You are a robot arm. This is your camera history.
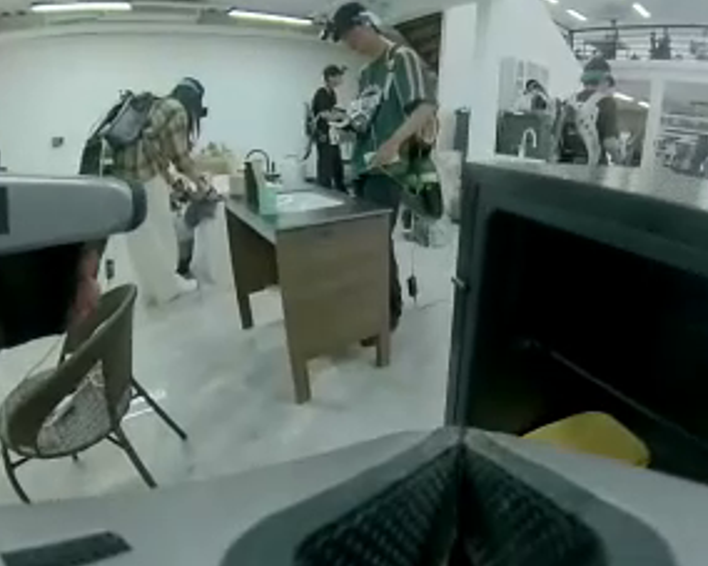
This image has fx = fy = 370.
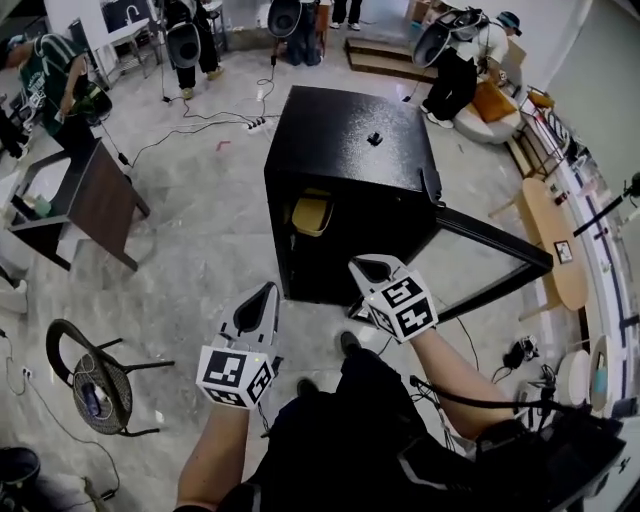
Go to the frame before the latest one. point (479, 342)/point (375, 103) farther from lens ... Point (375, 103).
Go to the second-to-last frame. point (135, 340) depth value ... 210cm.
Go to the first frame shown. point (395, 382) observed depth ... 163cm.
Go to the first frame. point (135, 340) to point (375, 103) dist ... 179cm.
